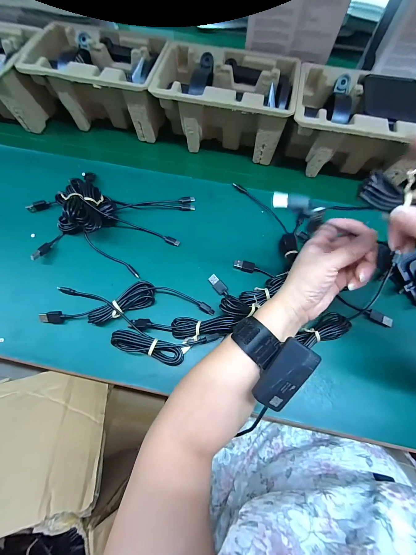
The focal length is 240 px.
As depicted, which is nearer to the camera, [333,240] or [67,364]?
[333,240]

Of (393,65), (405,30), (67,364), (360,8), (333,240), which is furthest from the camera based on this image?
(360,8)

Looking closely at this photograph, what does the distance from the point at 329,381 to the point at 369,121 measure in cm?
37.1

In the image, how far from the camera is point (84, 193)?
0.363m

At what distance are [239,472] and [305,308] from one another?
283mm

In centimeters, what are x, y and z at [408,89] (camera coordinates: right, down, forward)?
(31.2, -29.2, 37.5)

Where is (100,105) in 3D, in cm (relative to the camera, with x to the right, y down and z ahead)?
(-20.1, -32.2, 45.0)

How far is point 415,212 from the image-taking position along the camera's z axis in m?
0.182

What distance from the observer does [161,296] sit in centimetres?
35.0

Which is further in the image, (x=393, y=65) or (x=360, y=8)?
(x=360, y=8)

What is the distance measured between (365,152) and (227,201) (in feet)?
0.813

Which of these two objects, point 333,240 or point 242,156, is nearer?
point 333,240

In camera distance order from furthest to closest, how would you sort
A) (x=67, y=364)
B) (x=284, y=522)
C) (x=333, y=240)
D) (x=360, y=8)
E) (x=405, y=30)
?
(x=360, y=8) → (x=405, y=30) → (x=67, y=364) → (x=333, y=240) → (x=284, y=522)

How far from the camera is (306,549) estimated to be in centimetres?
17.2

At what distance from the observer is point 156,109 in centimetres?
42.6

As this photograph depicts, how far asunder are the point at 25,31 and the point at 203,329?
0.613 meters

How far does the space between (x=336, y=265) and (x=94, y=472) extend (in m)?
0.350

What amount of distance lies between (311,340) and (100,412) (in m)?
0.304

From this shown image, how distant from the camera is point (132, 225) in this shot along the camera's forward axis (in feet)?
1.220

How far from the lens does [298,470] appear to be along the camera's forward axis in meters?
0.301

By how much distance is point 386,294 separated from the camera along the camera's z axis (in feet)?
1.145

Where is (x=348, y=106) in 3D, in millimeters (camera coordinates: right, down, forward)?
(212, -258, 364)

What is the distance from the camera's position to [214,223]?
397 millimetres
